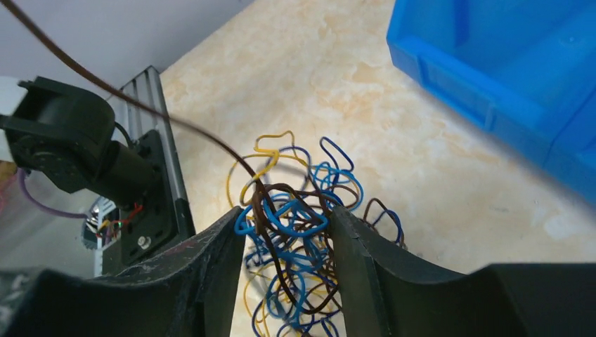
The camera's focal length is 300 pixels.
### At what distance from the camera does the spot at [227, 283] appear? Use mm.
108 mm

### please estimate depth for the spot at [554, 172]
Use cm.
17.7 cm

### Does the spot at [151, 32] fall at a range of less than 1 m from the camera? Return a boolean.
true

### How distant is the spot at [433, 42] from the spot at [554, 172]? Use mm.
148 mm

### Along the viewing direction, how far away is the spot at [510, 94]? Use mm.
184 mm

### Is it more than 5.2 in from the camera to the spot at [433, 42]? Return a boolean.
true

